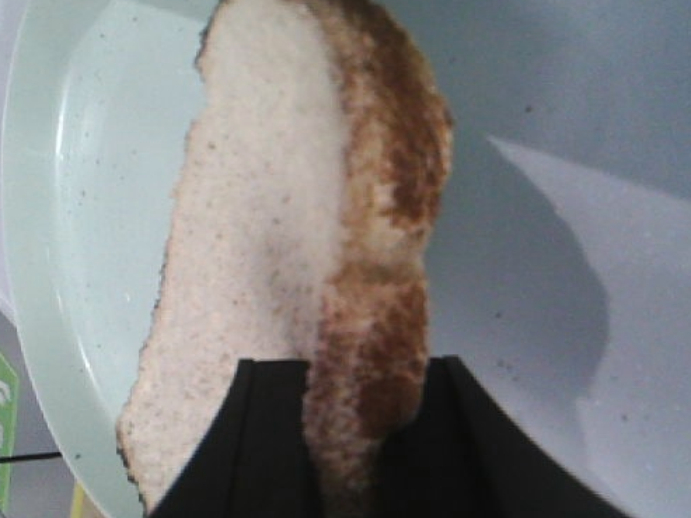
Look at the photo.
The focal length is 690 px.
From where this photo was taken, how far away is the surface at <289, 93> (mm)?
119

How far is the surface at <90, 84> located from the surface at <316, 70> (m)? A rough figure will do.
0.16

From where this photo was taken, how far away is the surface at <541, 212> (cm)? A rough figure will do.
13

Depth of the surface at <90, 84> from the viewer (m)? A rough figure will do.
0.24

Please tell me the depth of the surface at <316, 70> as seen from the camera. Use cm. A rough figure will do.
11

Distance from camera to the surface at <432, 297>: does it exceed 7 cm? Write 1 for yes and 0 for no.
1

